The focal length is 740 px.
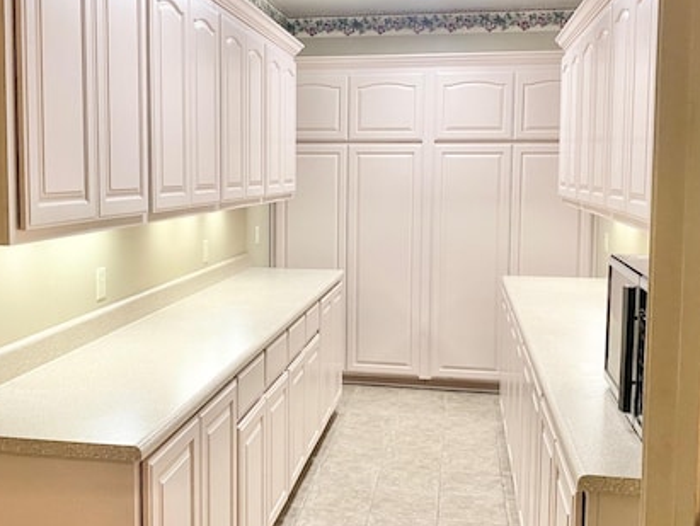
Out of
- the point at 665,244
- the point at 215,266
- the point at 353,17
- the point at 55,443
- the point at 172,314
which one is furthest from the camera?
the point at 353,17

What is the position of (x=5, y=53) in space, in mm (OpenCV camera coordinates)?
(-812, -494, 1684)

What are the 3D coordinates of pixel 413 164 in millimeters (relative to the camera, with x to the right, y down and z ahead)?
(420, -668, 5010)

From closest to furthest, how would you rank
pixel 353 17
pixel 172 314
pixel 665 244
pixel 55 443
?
pixel 665 244, pixel 55 443, pixel 172 314, pixel 353 17

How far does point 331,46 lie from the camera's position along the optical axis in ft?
17.8

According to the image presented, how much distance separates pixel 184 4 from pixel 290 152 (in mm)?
1875

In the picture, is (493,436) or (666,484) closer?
(666,484)

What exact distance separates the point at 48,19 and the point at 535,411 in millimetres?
2003

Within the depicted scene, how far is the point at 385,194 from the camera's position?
5071 millimetres

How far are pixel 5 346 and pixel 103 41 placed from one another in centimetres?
95

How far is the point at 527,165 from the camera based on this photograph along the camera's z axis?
489 centimetres

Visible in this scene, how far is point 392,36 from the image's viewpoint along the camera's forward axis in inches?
210

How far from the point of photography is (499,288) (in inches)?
196

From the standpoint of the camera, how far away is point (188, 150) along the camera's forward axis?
2.79m

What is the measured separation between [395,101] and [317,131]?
22.5 inches

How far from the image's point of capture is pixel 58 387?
2.12 meters

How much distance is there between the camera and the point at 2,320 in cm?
216

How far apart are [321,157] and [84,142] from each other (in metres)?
3.15

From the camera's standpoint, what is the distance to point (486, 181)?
496cm

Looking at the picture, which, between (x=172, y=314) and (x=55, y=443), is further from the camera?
(x=172, y=314)

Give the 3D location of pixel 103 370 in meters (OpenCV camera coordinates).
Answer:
(-0.77, 0.33, 2.30)

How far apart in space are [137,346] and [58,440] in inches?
35.2
